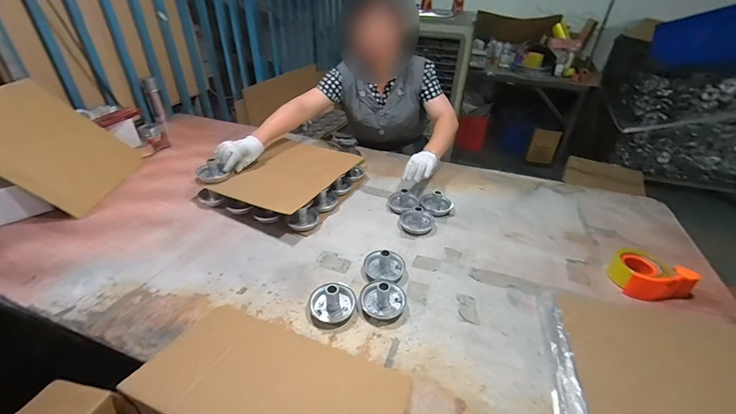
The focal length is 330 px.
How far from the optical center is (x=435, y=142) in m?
1.238

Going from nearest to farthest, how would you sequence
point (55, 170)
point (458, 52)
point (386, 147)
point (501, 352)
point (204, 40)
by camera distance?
1. point (501, 352)
2. point (55, 170)
3. point (386, 147)
4. point (204, 40)
5. point (458, 52)

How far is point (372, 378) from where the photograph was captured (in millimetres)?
559

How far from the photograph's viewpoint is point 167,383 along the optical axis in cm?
50.1

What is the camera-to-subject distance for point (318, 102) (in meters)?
1.227

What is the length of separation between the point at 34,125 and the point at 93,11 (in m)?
0.605

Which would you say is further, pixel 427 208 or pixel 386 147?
pixel 386 147

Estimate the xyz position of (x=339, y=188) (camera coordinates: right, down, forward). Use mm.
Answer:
(-91, -60, 1057)

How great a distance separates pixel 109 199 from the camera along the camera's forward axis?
3.324 ft

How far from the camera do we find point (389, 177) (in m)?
1.181

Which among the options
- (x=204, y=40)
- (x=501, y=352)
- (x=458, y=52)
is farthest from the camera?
(x=458, y=52)

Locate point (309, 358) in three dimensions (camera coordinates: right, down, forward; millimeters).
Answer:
(-105, 273, 591)

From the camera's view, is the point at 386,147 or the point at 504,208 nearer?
the point at 504,208

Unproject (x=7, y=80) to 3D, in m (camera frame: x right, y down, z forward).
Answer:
(-1.167, -0.412, 1.063)

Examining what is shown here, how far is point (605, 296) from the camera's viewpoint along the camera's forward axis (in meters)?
0.744

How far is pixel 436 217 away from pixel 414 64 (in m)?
0.646

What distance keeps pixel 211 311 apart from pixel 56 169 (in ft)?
2.466

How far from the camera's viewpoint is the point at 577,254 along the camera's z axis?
0.871 m

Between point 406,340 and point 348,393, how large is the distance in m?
0.147

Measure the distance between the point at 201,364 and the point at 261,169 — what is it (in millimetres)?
637

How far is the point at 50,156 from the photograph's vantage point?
3.211 feet

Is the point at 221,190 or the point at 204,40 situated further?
the point at 204,40

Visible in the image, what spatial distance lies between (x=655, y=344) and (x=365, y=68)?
1.160m
